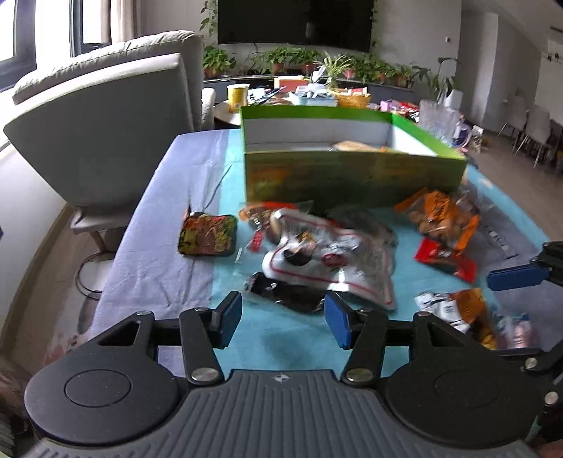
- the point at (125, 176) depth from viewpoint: 70 centimeters
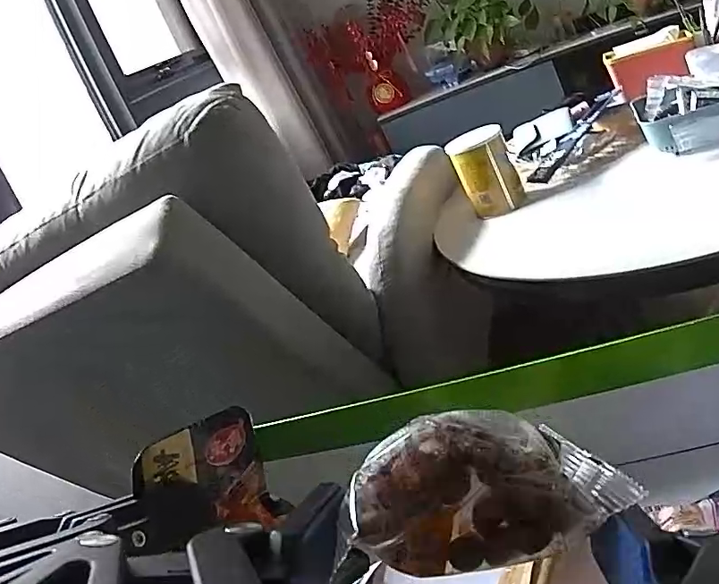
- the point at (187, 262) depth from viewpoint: 56 centimeters
